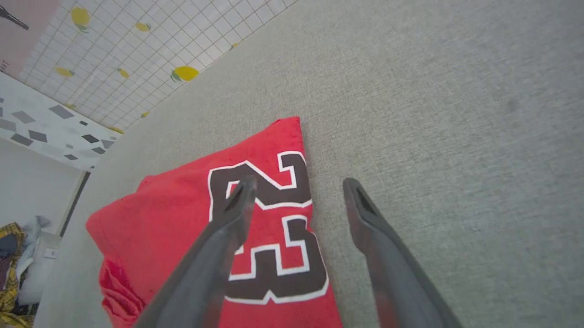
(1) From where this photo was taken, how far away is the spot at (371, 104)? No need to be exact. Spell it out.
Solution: Sixteen centimetres.
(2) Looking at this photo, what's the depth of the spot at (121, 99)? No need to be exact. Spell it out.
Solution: One hundred centimetres.
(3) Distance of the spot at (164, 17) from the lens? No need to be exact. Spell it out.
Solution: Seventy-five centimetres.
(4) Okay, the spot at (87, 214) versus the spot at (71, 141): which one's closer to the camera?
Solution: The spot at (87, 214).
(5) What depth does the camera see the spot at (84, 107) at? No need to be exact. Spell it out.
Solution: One hundred two centimetres.
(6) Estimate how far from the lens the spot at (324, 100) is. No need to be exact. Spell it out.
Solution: Nineteen centimetres.
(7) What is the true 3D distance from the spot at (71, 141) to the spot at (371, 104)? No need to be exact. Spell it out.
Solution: One hundred sixty-four centimetres.
